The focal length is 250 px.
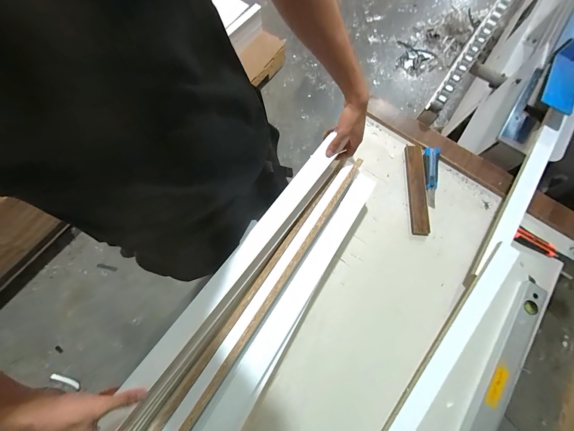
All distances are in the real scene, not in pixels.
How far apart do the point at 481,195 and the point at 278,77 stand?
5.062ft

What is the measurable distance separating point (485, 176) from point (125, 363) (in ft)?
5.403

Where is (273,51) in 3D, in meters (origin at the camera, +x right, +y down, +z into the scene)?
(-0.095, -1.135, 1.748)

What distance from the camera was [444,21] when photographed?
201.9 centimetres

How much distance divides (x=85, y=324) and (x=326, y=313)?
1.323 m

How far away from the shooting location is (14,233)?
0.973 metres

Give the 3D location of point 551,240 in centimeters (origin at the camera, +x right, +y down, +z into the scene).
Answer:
(74.0, 7.1, 70.5)

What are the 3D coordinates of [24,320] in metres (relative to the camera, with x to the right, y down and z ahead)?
(-1.215, 0.487, 1.165)

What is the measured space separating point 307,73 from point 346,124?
4.962 feet

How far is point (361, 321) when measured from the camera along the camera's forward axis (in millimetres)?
605

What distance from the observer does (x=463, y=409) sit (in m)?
0.548

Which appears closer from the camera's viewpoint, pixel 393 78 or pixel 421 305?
pixel 421 305

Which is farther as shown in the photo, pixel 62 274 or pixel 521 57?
pixel 62 274

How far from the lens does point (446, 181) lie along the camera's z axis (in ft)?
2.362

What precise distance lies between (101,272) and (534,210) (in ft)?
6.060

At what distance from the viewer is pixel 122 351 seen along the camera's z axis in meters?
1.233

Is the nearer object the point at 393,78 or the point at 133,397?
the point at 133,397

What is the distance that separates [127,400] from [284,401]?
1.040ft

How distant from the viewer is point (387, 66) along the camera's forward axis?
6.283 ft

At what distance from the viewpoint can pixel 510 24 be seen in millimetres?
1779

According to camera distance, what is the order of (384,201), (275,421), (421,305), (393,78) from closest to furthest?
(275,421)
(421,305)
(384,201)
(393,78)

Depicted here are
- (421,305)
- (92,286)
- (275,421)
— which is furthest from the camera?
(92,286)

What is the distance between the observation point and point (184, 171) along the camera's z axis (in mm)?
359
